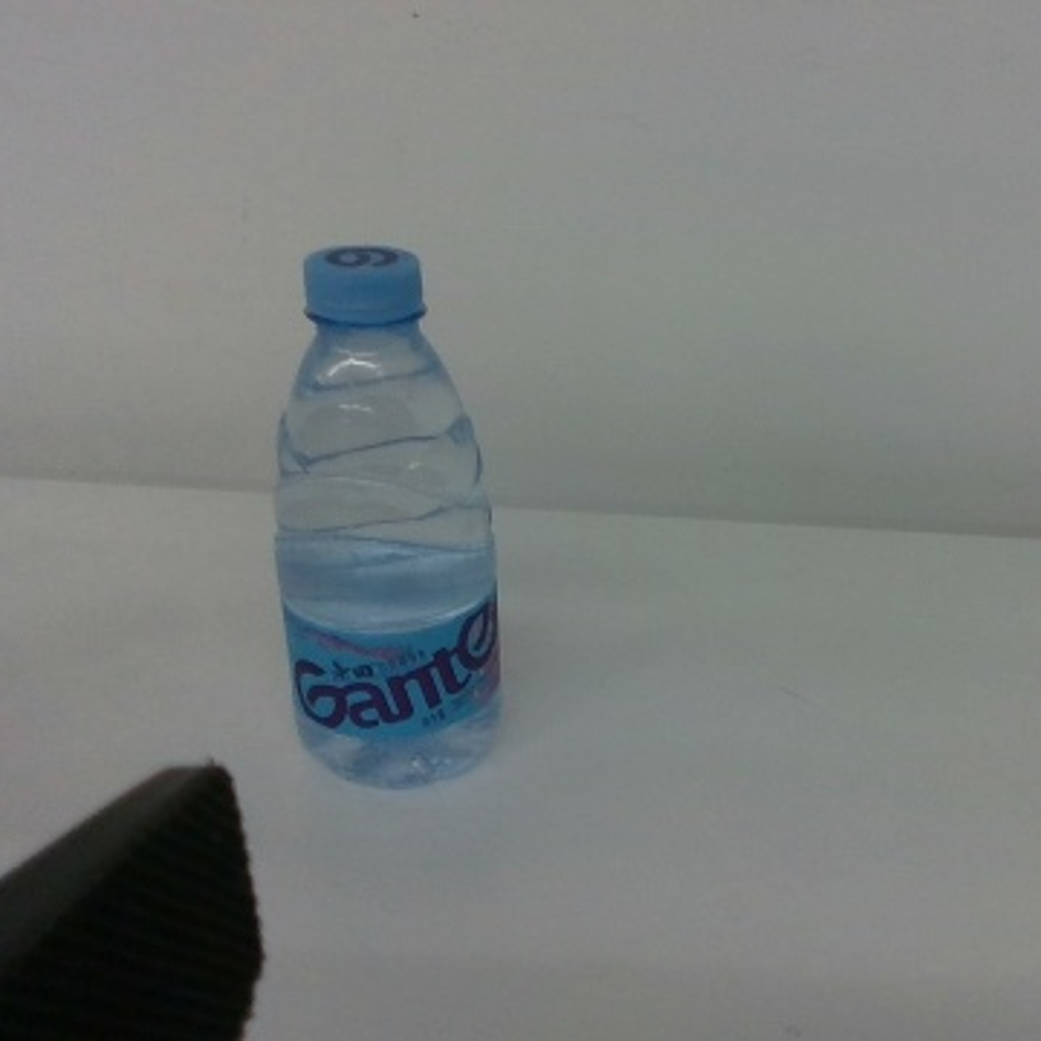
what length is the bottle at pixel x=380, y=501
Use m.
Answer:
0.171 meters.
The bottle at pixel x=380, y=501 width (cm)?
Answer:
Best guess: 6.3 centimeters.
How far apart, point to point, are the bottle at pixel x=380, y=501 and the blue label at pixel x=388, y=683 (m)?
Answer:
0.060 meters
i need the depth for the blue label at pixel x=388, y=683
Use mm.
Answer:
Maybe 408 millimeters.
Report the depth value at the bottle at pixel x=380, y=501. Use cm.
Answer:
It's 38.9 centimeters away.
